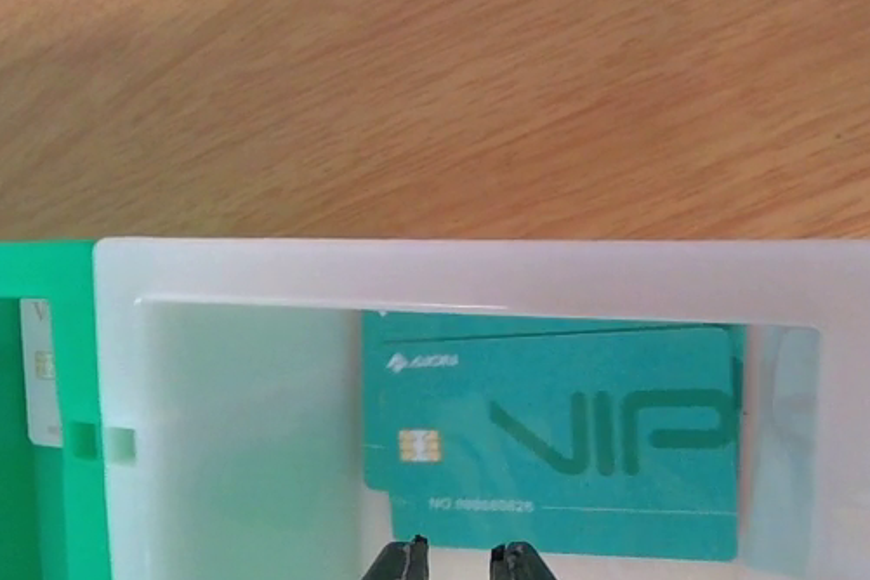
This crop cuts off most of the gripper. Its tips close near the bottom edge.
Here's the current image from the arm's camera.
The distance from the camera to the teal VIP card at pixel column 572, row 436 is seventeen centimetres.
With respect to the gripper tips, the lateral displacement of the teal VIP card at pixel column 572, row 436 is three centimetres right.
